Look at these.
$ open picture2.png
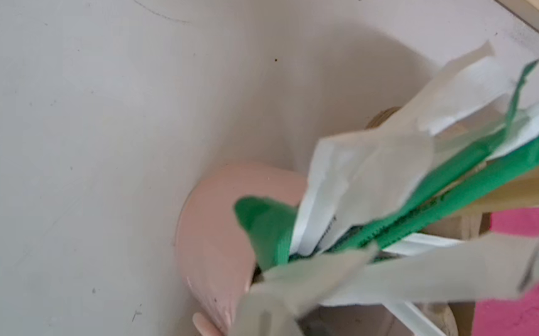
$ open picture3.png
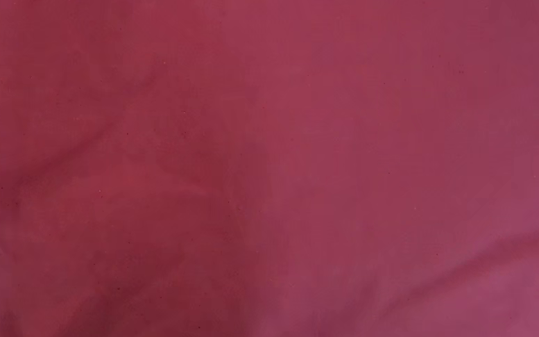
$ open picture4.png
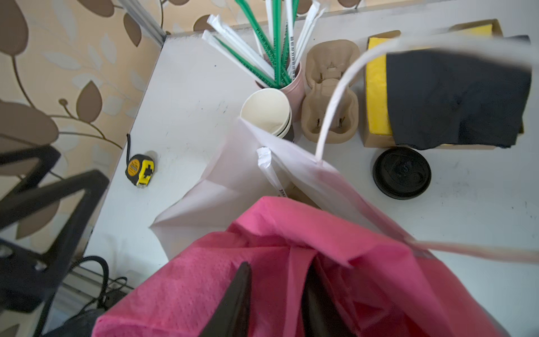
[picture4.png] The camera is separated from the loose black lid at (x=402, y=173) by 32.7 centimetres.
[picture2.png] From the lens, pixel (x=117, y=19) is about 24.3 centimetres away.
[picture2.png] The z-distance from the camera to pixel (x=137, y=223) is 25.9 centimetres.
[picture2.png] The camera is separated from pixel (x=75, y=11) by 23.3 centimetres.
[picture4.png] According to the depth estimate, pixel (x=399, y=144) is 30.7 centimetres from the camera.
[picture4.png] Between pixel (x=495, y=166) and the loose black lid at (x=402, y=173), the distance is 15.2 centimetres.
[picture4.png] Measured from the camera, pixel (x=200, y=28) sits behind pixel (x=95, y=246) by 15.6 centimetres.
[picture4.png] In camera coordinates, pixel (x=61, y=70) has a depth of 48.2 centimetres.
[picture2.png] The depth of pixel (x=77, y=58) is 23.6 centimetres.
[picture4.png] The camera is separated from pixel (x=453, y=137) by 28.3 centimetres.
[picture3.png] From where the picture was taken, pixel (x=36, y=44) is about 6.2 centimetres away.
